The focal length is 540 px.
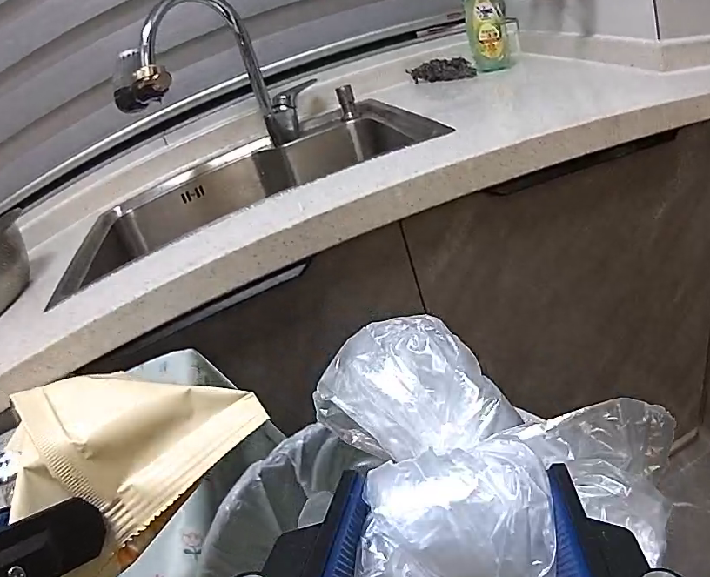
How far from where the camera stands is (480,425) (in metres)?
0.127

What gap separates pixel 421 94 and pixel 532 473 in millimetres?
901

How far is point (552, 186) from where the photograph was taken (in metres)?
0.611

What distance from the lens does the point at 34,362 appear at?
519 millimetres

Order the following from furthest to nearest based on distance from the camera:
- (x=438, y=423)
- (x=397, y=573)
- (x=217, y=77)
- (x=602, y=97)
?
(x=217, y=77) → (x=602, y=97) → (x=438, y=423) → (x=397, y=573)

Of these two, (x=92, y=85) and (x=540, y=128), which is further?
(x=92, y=85)

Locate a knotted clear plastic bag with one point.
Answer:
[444,464]

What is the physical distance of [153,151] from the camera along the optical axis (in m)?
1.016

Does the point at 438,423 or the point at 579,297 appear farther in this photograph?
the point at 579,297

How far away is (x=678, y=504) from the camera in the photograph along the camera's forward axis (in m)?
0.874

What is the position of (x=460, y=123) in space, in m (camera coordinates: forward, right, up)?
(0.689, 0.134, 0.223)

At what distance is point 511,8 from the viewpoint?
106.5cm

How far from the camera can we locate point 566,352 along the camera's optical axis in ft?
2.417

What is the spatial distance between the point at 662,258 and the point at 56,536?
80.5 cm

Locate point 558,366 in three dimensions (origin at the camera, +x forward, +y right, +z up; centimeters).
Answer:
(74.3, 29.5, -11.2)

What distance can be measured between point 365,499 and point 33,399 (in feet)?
0.372

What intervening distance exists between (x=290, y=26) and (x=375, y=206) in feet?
2.201

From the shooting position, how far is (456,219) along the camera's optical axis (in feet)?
1.968
